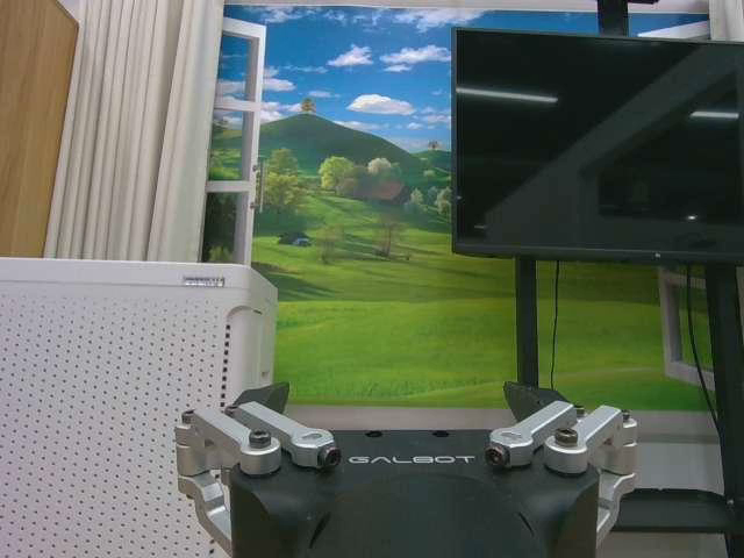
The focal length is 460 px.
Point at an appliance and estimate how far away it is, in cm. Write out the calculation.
Location: (598, 145)
Edges: (595, 259), (602, 37)
Span in pixels = sqrt((602 - 595)^2 + (259 - 37)^2) = 222 px
Actual span ≈ 55.1 cm
Distance from the camera = focal length * actual span / span in pixels = 460 * 55.1 / 222 = 114.2 cm
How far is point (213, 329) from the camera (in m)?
0.750
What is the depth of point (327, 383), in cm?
124.7
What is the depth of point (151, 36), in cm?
125.2
